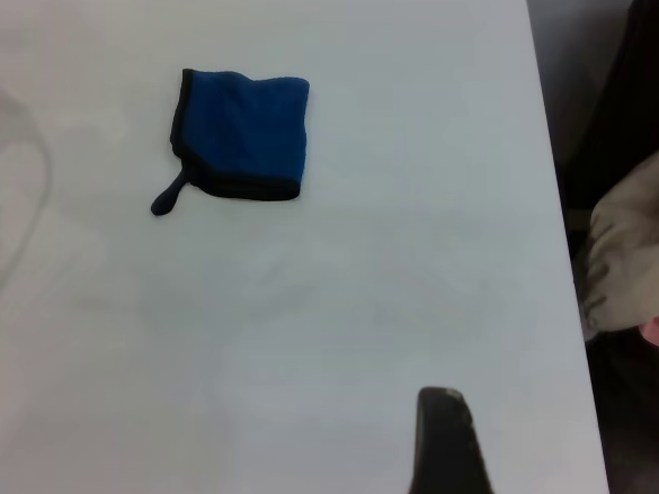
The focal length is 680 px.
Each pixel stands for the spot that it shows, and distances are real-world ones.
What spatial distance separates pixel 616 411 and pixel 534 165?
1.297 ft

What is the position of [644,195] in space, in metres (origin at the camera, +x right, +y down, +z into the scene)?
(0.322, -0.053, 0.715)

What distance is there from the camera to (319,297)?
503mm

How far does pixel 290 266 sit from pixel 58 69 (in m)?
0.274

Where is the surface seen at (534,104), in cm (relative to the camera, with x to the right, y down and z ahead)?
(17.6, -12.3, 59.7)

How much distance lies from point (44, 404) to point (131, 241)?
0.430 feet

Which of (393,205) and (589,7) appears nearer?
(393,205)

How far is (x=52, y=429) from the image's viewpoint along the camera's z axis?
45.0 cm

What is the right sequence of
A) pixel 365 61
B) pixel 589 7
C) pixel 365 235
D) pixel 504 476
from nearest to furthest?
pixel 504 476, pixel 365 235, pixel 365 61, pixel 589 7

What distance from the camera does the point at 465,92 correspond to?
0.599m

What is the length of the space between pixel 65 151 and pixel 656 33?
52.6 cm

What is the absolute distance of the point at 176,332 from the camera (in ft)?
1.591

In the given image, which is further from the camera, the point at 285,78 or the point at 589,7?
the point at 589,7

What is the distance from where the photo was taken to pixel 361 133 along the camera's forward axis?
22.57 inches

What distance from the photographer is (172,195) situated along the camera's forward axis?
535 millimetres

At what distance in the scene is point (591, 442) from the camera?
1.523 ft

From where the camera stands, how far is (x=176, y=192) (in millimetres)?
537

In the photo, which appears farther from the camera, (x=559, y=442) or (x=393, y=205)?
(x=393, y=205)

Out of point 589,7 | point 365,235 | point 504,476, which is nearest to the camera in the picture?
point 504,476

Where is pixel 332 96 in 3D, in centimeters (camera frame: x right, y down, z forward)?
(0.3, -13.0, 59.0)

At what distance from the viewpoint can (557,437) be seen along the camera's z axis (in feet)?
1.525

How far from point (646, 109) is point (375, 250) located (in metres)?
0.352

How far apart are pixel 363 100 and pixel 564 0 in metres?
0.319
